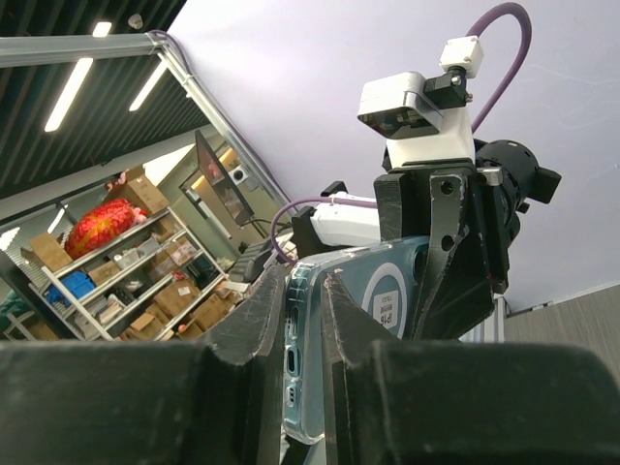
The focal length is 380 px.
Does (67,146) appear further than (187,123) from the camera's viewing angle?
No

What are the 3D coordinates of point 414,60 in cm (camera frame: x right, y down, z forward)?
(18.4, -30.7, 67.5)

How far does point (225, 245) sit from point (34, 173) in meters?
2.00

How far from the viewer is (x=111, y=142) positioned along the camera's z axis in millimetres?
3910

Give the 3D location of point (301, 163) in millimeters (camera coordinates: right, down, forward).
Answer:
(-22, -158, 872)

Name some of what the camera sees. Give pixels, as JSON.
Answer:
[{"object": "clear phone case", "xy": [388, 291]}]

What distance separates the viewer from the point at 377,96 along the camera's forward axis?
22.8cm

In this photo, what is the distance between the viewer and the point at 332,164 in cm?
84.2

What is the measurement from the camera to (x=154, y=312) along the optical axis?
366.4cm

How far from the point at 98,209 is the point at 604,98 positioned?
13.199ft

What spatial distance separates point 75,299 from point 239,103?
3.12 metres

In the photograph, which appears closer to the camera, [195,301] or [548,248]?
[548,248]

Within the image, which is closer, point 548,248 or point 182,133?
point 548,248

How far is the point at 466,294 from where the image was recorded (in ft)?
0.79

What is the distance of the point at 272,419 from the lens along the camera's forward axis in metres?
0.08

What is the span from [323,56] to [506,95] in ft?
1.12

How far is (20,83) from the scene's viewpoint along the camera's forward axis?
247.6 centimetres

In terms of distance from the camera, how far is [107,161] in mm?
4167
